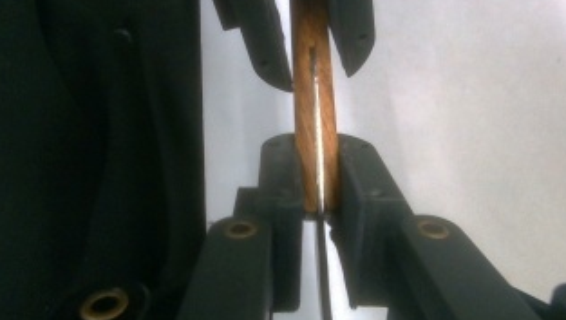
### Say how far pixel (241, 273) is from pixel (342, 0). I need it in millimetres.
Roughly 65 millimetres.

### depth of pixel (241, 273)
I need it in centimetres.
Roughly 5.8 centimetres.

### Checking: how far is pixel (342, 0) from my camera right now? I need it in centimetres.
Roughly 8.9 centimetres.

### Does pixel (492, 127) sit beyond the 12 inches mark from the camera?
No.

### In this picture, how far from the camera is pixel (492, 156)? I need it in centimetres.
Roughly 14.6 centimetres.

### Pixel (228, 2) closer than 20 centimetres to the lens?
Yes.

